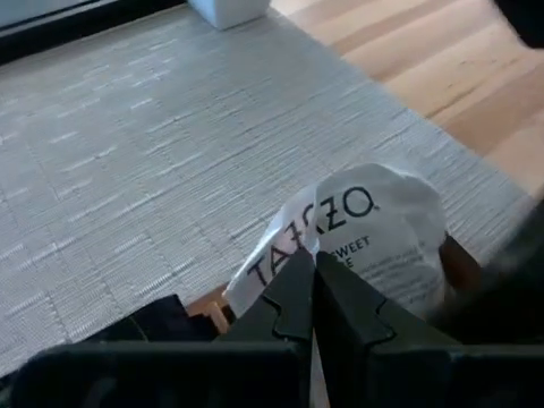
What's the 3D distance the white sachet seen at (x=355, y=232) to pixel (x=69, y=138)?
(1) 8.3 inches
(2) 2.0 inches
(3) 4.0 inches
(1)
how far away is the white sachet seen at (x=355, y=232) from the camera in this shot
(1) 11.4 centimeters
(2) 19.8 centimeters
(1)
